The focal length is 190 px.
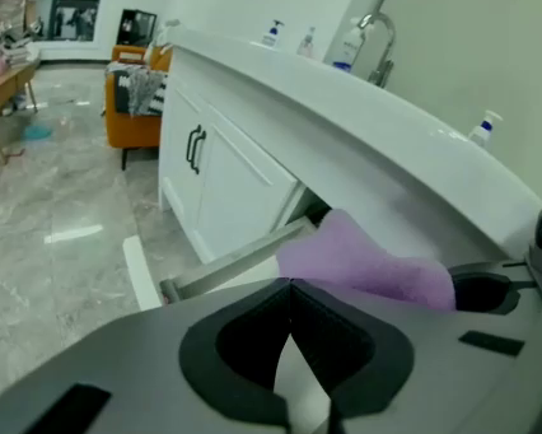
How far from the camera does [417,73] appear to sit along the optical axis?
1.561 feet

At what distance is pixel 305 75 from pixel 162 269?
0.817 m

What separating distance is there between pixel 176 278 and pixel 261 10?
1.232 meters

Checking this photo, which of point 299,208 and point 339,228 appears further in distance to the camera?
point 299,208

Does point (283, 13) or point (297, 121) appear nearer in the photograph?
point (297, 121)

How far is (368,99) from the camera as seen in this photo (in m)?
0.129

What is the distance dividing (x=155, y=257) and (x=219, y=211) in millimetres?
496

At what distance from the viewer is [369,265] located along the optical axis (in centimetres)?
10.6

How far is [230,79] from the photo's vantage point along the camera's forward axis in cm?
29.4

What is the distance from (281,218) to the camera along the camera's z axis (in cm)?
31.8

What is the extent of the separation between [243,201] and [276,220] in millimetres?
86

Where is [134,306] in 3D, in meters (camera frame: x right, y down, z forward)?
(-0.481, 0.327, 0.600)

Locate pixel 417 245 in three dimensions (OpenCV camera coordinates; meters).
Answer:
(0.150, 0.034, 0.169)

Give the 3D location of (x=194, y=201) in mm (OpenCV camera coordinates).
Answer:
(-228, -41, 555)

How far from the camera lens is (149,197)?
3.054 feet

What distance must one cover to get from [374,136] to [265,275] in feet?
0.804

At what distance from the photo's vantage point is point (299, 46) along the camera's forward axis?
523mm

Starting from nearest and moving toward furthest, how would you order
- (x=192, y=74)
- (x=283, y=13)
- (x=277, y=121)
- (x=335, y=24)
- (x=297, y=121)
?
(x=297, y=121)
(x=277, y=121)
(x=192, y=74)
(x=335, y=24)
(x=283, y=13)

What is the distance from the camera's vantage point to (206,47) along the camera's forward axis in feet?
0.882

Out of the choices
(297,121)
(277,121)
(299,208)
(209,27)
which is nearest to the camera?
(297,121)

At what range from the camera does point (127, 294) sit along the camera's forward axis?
61.5cm

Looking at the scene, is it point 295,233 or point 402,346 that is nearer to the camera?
point 402,346

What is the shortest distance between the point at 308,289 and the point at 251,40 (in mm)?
1201
